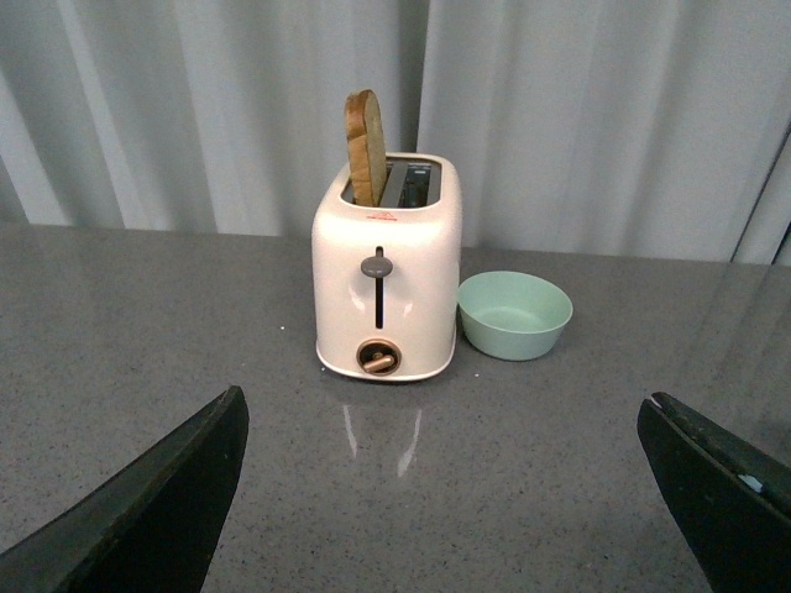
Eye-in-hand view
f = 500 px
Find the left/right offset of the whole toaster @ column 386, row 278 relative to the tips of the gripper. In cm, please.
left: 1.5 centimetres

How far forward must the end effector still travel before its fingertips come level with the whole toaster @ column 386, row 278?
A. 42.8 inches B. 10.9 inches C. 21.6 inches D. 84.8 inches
B.

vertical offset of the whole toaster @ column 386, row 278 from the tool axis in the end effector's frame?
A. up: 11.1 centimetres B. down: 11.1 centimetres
B.

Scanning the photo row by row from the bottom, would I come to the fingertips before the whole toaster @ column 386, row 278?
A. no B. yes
B.

